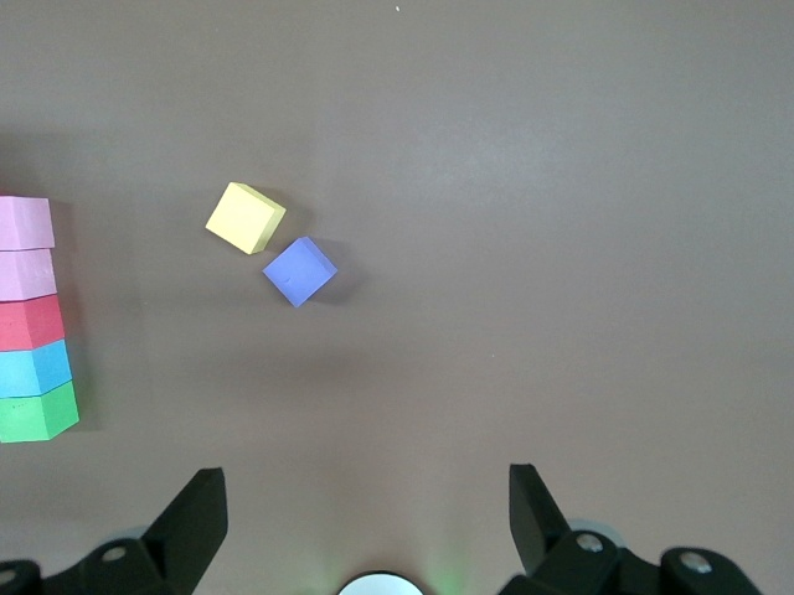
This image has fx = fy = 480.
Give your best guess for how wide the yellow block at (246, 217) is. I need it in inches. 3 inches.
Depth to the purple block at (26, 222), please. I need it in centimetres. 58 centimetres.
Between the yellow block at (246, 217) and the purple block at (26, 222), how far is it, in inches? 11 inches.
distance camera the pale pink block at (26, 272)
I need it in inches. 23 inches.
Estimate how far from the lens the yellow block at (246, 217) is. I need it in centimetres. 56 centimetres.
